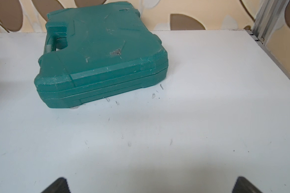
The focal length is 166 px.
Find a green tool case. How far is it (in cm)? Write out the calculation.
Location: (102, 52)
Edge pixels: (39, 65), (154, 34)
Apparent size = √((154 − 39)² + (65 − 34)²) = 119 px
Actual size ≈ 19.0 cm
Distance = focal length × actual size / apparent size = 166 × 19.0 / 119 = 26.5 cm
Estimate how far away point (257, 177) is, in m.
0.185
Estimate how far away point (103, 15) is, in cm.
36.6
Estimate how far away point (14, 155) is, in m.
0.202
